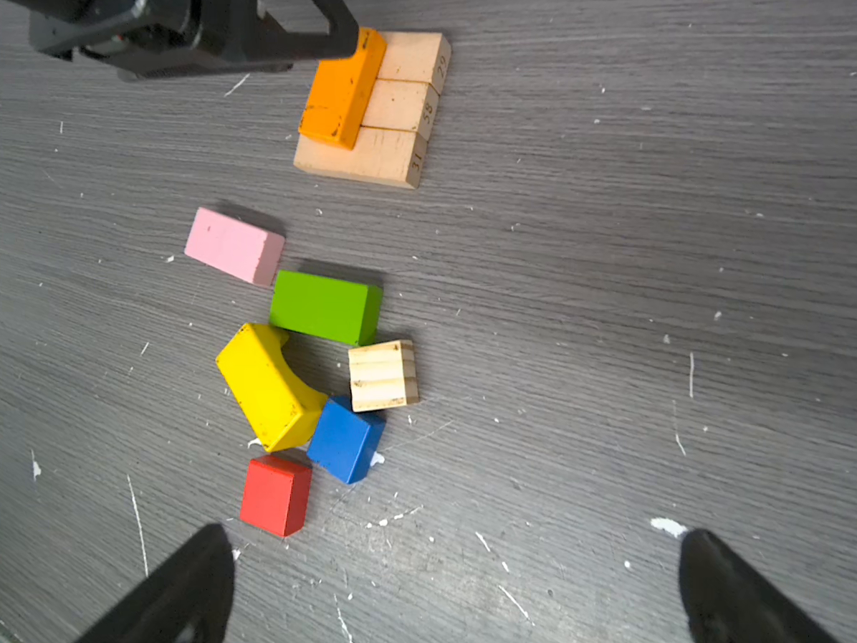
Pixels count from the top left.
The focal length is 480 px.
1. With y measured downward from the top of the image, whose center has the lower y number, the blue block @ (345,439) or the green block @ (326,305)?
the green block
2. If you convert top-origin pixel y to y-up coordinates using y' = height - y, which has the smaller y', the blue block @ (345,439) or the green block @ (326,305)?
the blue block
